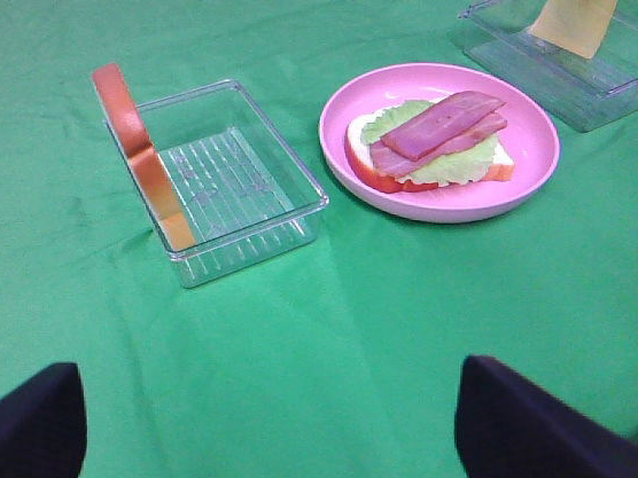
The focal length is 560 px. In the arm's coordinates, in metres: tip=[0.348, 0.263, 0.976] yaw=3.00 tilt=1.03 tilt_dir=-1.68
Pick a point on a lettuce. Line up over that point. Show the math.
Lettuce: at (463, 166)
Where the gripper would land: below the picture
Offset right in the picture ~ 0.164 m
Offset up in the picture ~ 0.312 m
Picture right, in the arm's axes = (cos(yaw), sin(yaw)) = (cos(3.00), sin(3.00)) = (-0.990, 0.141)
Picture up, in the arm's axes = (-sin(yaw), cos(yaw)) = (-0.141, -0.990)
Move = offset right * picture right + offset up * picture up = 0.164 * (-0.990, 0.141) + 0.312 * (-0.141, -0.990) = (-0.206, -0.286) m
Goal = tip + move = (0.348, 0.263) + (-0.206, -0.286) = (0.142, -0.023) m
Length of the move = sqrt((-0.206)**2 + (-0.286)**2) = 0.352 m
Lined up to begin with (within 0.02 m)? 0.352 >= 0.02, so no
